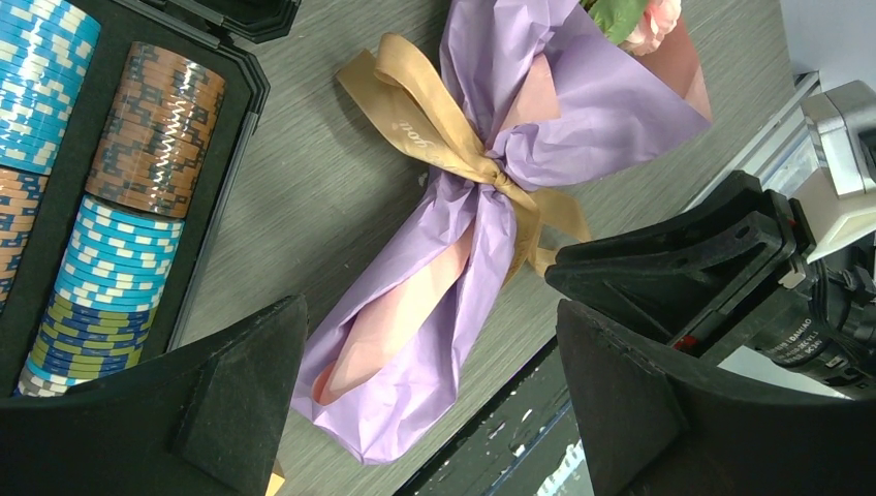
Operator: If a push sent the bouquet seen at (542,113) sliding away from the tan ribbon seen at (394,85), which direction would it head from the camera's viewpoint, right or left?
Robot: right
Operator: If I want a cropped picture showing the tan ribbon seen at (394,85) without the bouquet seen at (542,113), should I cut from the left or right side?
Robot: right
